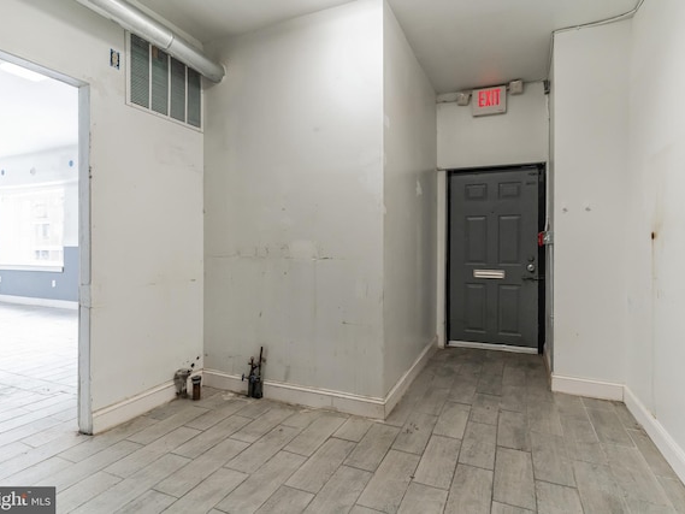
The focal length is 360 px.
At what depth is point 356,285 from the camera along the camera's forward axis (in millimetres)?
2666

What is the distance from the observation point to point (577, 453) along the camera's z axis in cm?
209

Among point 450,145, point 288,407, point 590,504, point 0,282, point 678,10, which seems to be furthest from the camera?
point 0,282

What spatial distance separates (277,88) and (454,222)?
261 cm

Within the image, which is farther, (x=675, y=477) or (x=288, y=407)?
(x=288, y=407)

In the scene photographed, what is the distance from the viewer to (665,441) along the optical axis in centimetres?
202

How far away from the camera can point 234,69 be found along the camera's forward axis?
3.12 meters

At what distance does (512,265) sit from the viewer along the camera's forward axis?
419 cm

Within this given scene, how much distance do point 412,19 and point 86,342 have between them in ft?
10.9

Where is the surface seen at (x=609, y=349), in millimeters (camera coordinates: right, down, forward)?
(2141, 742, 2830)

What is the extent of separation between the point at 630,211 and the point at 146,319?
3.77m

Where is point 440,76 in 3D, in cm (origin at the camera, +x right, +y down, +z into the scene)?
(105, -194, 388)

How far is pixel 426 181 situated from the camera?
3.90m

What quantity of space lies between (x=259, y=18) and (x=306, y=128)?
93 cm

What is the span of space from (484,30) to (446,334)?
10.5ft

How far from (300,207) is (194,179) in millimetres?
1041

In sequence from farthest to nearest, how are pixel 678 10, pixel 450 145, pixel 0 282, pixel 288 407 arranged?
pixel 0 282
pixel 450 145
pixel 288 407
pixel 678 10

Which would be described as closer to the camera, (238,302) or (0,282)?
(238,302)

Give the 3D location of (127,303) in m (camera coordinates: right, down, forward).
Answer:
(-1.52, 0.33, 2.65)

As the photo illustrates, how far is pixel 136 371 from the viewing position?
2.70m

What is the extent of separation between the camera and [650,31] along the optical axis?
2355 mm

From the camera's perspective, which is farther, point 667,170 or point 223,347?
point 223,347

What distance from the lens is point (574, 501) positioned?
1.68 meters
